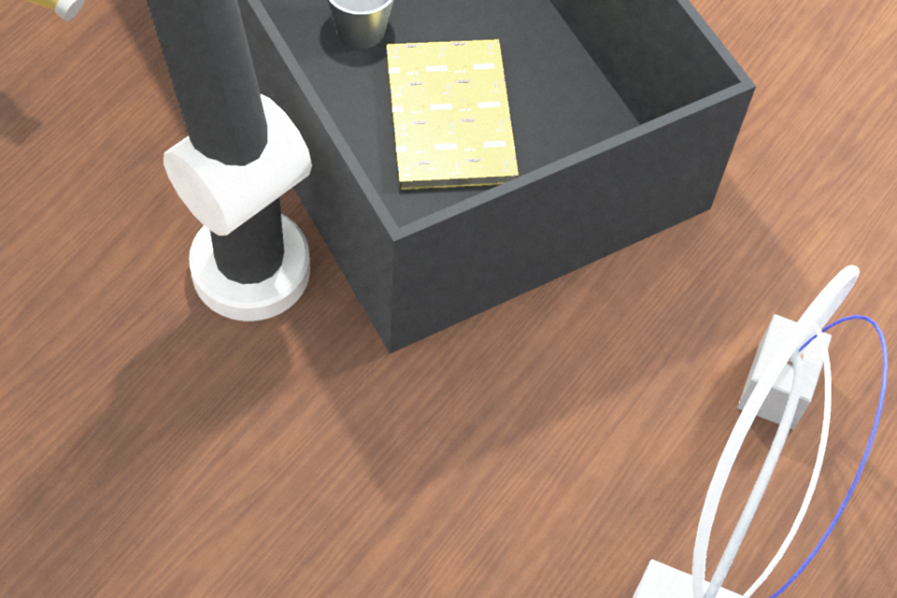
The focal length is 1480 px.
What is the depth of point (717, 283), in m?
1.596
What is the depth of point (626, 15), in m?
1.616
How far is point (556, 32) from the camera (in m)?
1.754
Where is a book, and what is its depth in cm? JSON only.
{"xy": [450, 115], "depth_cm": 166.5}
